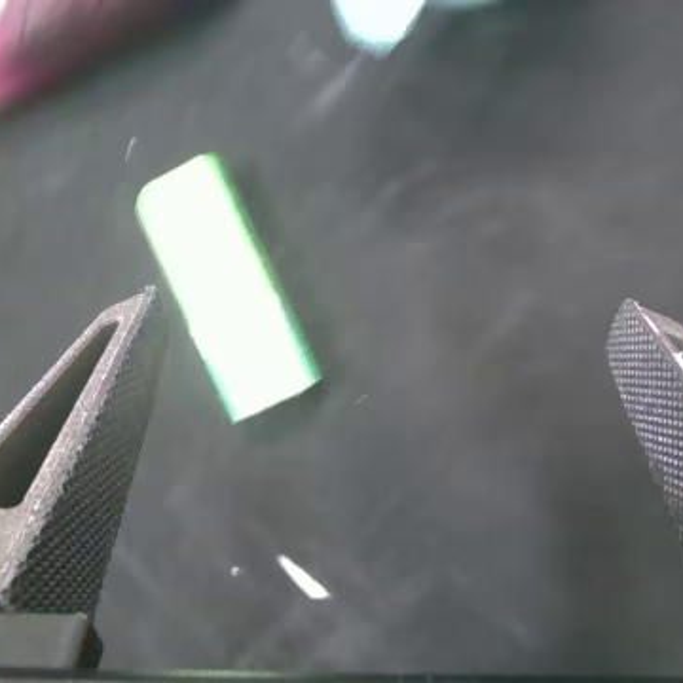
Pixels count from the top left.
**Question:** Let's figure out how wide the green gum pack is. In cm, please. Just the number.
**Answer:** 3.1

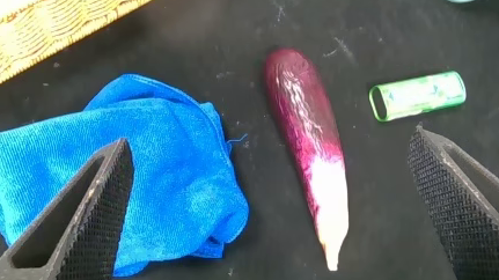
**Question:** Let's figure out how wide the eggplant is. In cm, please. Just the number.
**Answer:** 3.5

